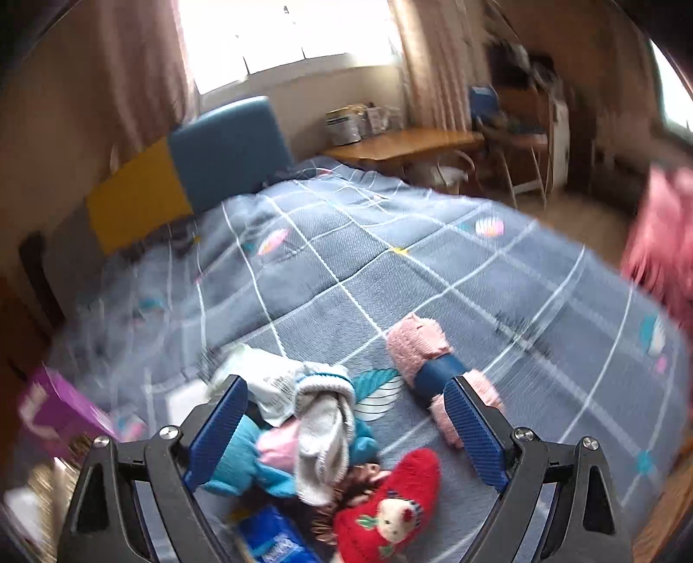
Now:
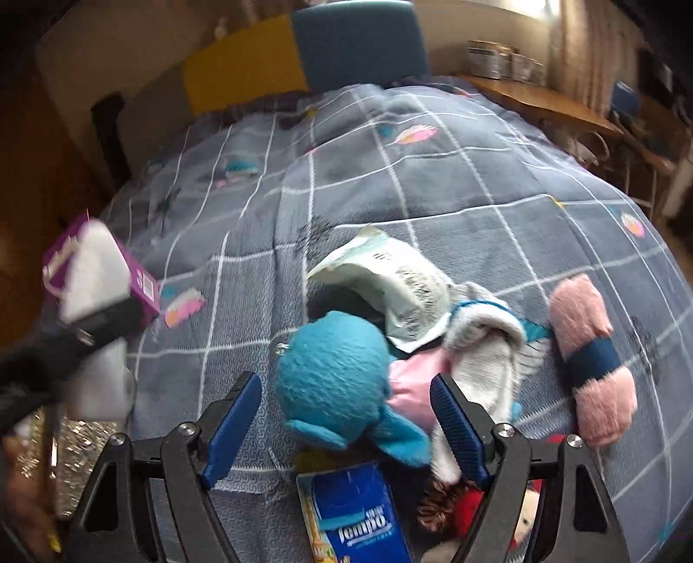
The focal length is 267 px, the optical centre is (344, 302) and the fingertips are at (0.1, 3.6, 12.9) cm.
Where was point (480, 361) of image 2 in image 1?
[313, 418]
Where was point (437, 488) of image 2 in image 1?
[320, 512]
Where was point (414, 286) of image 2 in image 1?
[270, 380]
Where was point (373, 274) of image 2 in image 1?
[243, 380]
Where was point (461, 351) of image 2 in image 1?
[301, 414]
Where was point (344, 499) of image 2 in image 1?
[259, 533]
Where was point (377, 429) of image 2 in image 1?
[259, 479]
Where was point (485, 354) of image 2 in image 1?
[316, 411]
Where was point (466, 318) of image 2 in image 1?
[295, 393]
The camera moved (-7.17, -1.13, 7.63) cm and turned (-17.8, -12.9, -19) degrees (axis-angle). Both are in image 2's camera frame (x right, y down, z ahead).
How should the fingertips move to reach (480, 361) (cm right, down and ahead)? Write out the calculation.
Same point in image 1: (313, 418)
Lens distortion: too large to triangulate
Depth ~ 13.1 cm
Right of the camera ~ 7.5 cm
Down from the camera ~ 3.3 cm
Offset = (right, down, depth) - fingertips = (7.5, 3.3, 13.1) - (0.1, 3.6, 12.9) = (7.4, -0.3, 0.2) cm
Would closing now pinch that exact spot? no
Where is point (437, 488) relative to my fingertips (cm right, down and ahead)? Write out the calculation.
Same point in image 1: (320, 512)
Lens distortion: too large to triangulate
Depth ~ 11.7 cm
Right of the camera ~ 5.2 cm
Down from the camera ~ 10.5 cm
Offset = (right, down, depth) - fingertips = (5.2, 10.5, 11.7) - (0.1, 3.6, 12.9) = (5.1, 6.9, -1.2) cm
Would closing now pinch that exact spot? no
